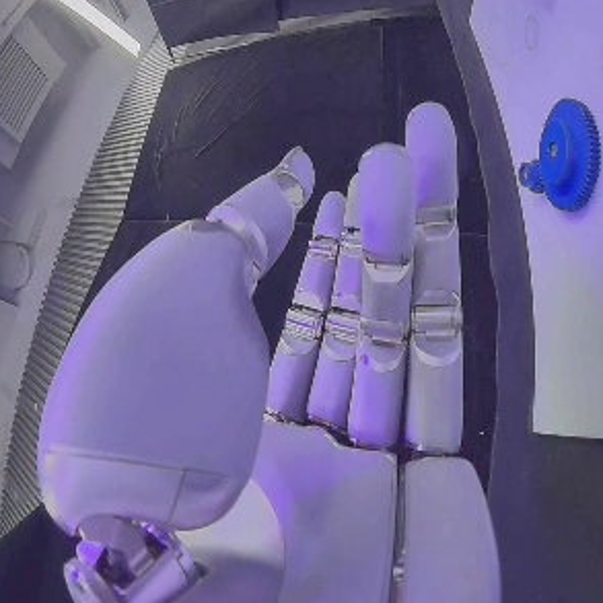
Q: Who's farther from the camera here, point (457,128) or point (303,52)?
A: Point (303,52).
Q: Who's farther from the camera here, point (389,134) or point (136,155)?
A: Point (136,155).
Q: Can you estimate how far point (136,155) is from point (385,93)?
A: Around 41.5 inches.
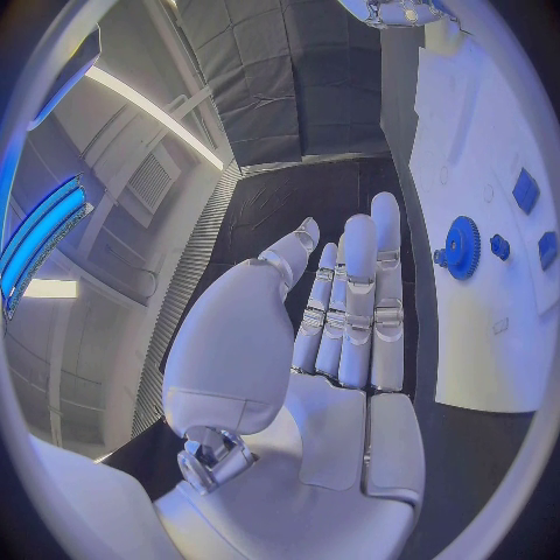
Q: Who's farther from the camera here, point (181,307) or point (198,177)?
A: Point (198,177).
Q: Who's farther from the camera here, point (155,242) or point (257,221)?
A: Point (155,242).
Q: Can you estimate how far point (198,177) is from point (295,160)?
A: Around 54.5 inches.
